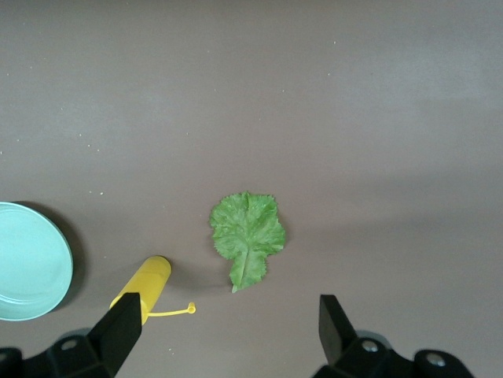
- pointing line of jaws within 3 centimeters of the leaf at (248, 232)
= no
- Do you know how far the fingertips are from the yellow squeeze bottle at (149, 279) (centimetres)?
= 30.4
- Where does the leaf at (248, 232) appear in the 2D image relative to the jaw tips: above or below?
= above
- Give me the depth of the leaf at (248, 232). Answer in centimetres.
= 49.2
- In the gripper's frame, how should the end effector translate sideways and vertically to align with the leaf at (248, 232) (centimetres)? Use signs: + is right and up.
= [0.6, -4.6]
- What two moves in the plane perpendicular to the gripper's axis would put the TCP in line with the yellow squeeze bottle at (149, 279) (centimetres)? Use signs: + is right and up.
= [-13.3, -9.7]
